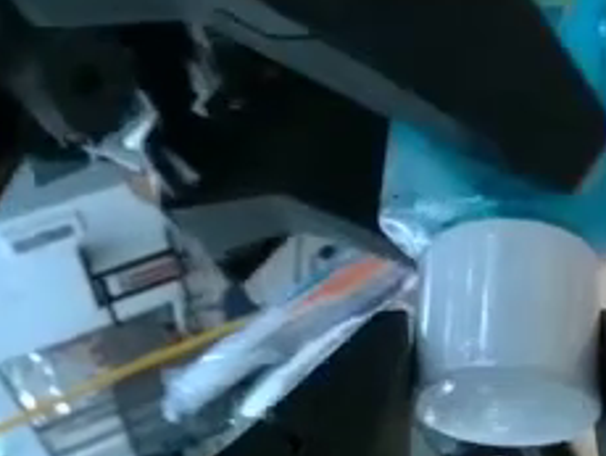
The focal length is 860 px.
### How wide does the hand have to open to take the white cap?
20 mm.

### How far away from the viewer does the white cap sit?
96 mm.

